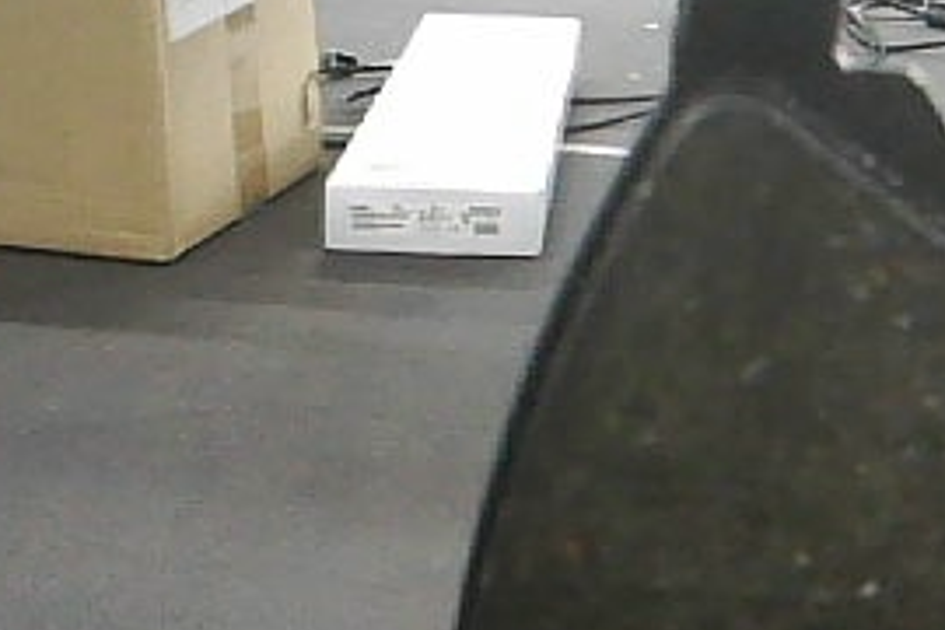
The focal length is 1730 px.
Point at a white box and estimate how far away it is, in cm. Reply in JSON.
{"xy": [442, 169], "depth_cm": 113.5}
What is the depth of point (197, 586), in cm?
71.5
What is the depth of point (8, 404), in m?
0.875
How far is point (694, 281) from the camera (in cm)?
10.8
